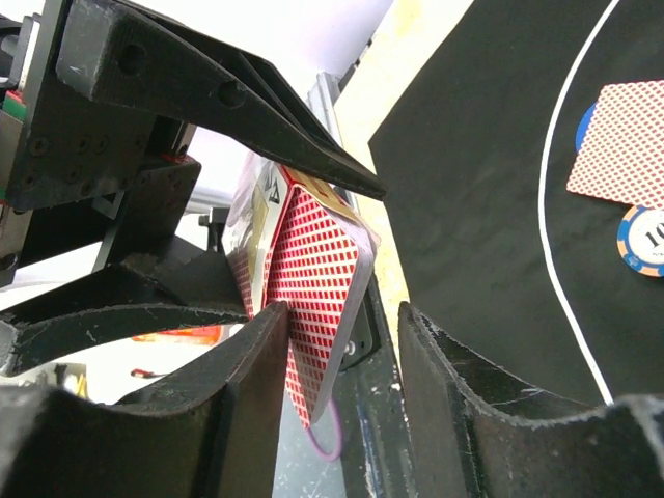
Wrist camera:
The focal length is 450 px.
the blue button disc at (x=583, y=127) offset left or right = Right 6 inches.
